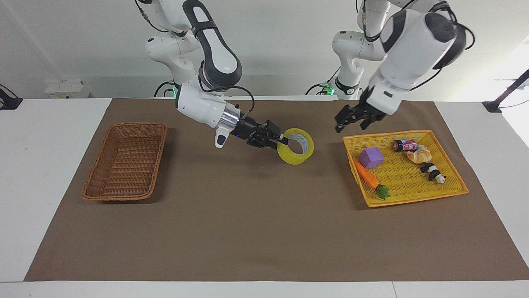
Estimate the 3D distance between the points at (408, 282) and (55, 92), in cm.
237.4
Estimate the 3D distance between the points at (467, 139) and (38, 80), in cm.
266.7
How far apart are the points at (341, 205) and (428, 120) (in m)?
0.64
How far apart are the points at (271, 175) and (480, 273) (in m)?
0.75
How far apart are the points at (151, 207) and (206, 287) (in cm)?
34.2
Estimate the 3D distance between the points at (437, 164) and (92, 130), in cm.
144.9
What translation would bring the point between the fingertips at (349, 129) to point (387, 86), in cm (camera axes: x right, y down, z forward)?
2.3, -8.2, -18.9
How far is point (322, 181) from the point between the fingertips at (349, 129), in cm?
30.0
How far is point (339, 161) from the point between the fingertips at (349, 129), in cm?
31.3
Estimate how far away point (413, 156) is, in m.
1.02
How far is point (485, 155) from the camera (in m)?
1.08
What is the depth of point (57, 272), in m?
0.78
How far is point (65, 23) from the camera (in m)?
1.52
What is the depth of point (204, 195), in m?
0.94
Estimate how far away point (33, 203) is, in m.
0.91
